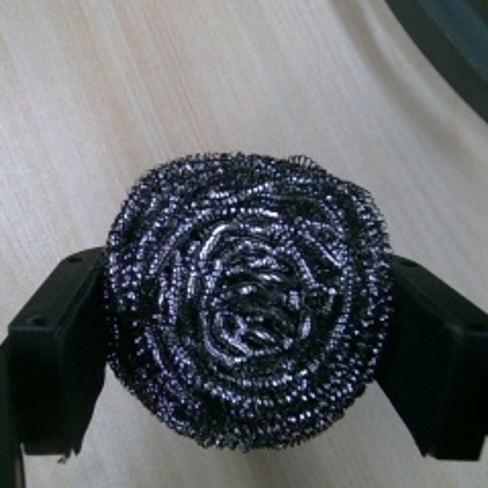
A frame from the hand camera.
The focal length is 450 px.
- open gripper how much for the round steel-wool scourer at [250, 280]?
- 52 millimetres.
